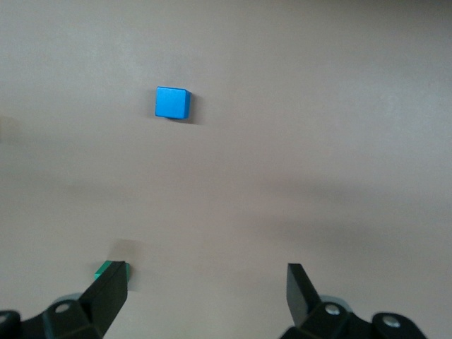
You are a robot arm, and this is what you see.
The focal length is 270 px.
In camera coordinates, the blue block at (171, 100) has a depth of 17.8 inches.
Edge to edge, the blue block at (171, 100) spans 2.2 inches.
